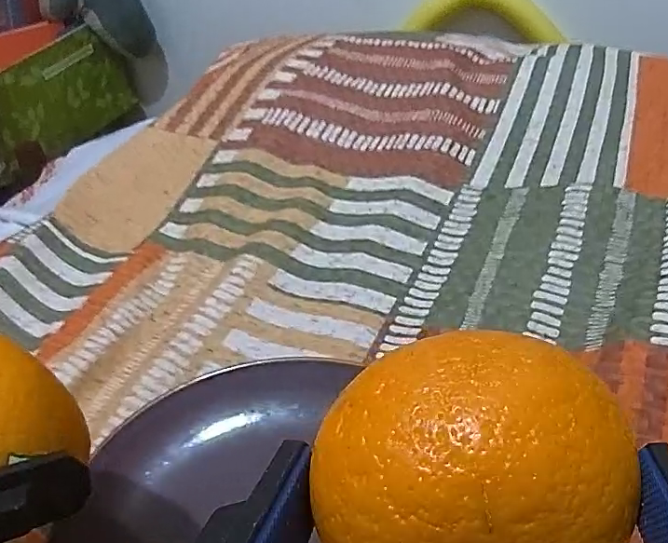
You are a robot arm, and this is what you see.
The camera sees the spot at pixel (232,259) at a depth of 0.35 m.
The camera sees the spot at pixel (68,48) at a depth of 1.34 m.
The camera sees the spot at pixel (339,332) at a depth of 0.29 m.
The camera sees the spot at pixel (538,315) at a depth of 0.27 m.
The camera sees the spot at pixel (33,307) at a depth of 0.35 m.
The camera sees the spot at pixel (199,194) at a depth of 0.41 m.
